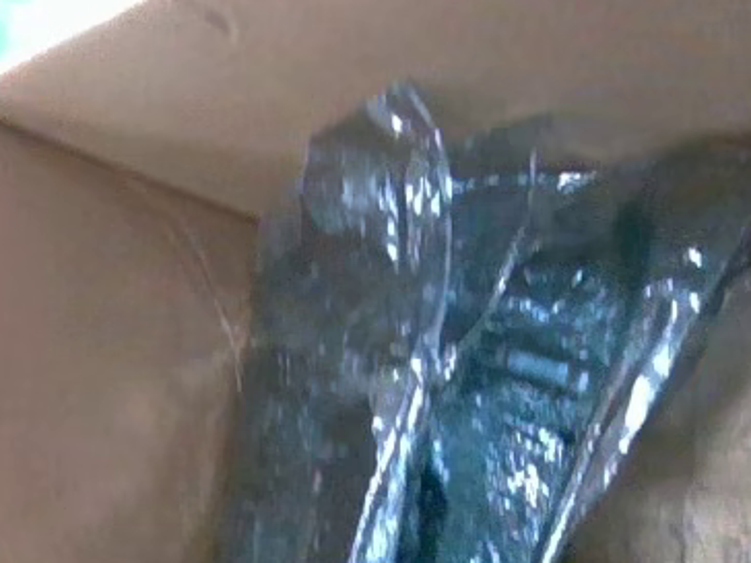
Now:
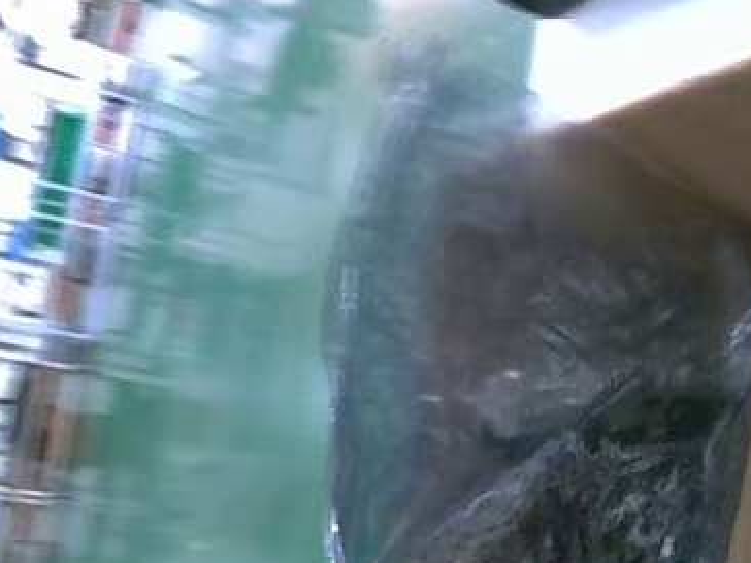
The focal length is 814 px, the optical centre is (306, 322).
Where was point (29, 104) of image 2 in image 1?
out of view
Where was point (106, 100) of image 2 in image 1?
out of view
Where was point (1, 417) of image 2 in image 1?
out of view
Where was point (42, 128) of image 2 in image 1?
out of view
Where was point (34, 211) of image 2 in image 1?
out of view
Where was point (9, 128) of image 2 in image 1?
out of view
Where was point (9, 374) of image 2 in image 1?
out of view
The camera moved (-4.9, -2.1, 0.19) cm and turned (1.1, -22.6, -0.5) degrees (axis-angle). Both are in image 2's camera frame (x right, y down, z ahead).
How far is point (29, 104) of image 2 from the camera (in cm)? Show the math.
In image 1: out of view, so can't triangulate
Depth by eye ≈ 647.2 cm
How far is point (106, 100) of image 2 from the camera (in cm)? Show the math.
In image 1: out of view, so can't triangulate
Depth by eye ≈ 653.9 cm
